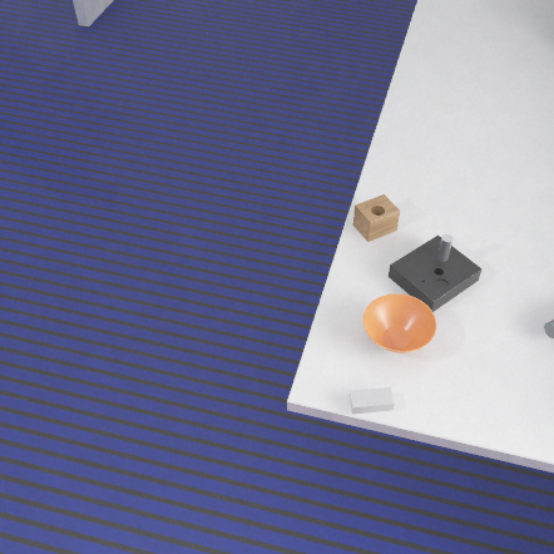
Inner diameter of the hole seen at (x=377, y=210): 28 millimetres
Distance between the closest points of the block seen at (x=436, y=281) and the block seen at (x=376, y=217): 81 millimetres
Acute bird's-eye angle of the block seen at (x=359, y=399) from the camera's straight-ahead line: 86°
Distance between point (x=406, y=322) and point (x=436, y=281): 106 millimetres
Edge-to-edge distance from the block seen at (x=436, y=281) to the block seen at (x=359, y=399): 197 millimetres
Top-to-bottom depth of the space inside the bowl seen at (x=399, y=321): 46 millimetres
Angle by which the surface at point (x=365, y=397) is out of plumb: 90°
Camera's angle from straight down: 42°
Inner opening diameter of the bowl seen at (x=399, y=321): 124 millimetres
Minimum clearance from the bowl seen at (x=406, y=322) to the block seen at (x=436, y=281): 31 millimetres
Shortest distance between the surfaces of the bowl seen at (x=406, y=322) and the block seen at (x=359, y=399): 60 millimetres
